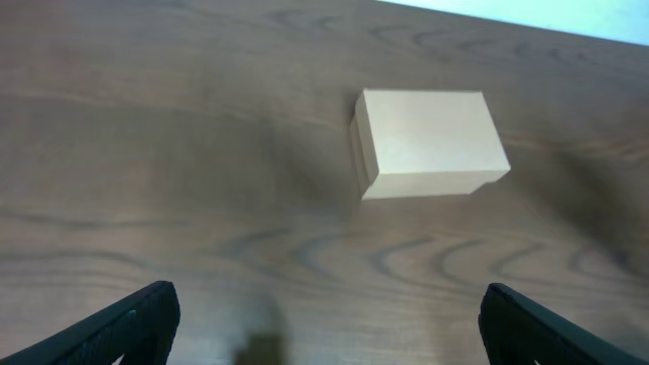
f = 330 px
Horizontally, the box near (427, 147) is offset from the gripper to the right.
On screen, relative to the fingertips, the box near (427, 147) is higher.
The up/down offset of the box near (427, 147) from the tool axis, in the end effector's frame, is 83 millimeters down.
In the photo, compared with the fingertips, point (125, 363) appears lower.
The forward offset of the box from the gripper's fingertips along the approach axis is 356 millimeters.
